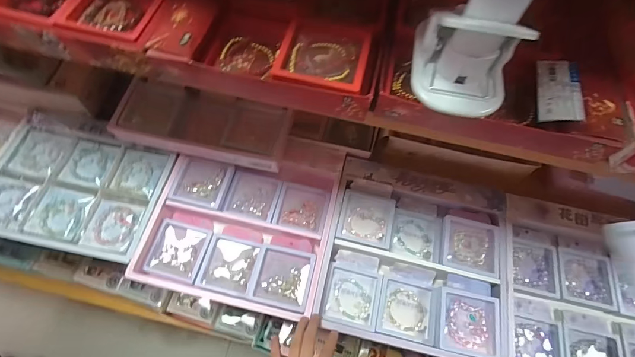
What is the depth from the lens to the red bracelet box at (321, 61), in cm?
35.2
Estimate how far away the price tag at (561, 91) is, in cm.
34.1
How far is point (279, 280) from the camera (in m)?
0.52
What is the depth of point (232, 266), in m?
0.53
